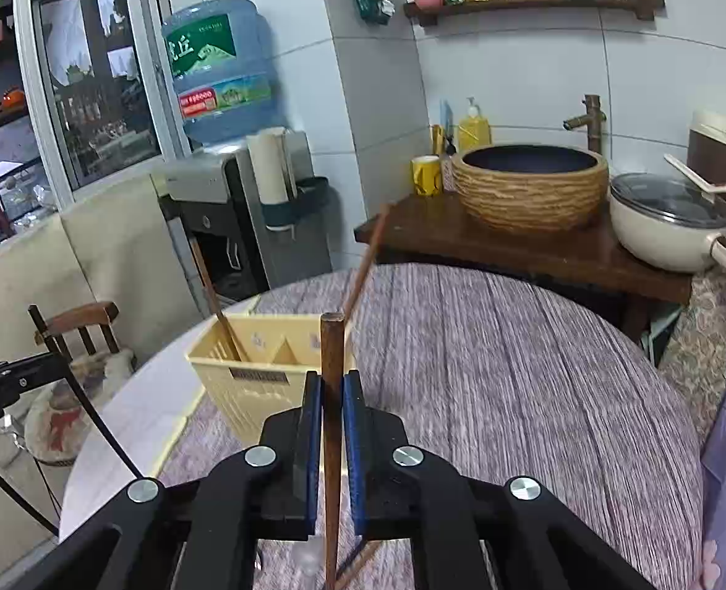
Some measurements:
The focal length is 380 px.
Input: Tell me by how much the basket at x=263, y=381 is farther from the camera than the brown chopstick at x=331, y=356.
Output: 19.1 centimeters
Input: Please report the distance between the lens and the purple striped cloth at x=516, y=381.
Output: 43.0 centimeters
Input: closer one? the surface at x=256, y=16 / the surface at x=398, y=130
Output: The surface at x=256, y=16
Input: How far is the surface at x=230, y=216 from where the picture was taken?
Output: 86.3 centimeters
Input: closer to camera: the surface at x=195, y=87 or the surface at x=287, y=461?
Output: The surface at x=287, y=461
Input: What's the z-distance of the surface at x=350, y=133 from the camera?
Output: 88.1 centimeters
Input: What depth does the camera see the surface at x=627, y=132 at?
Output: 78.1 centimeters
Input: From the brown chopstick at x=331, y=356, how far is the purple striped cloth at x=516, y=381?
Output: 38.7 centimeters
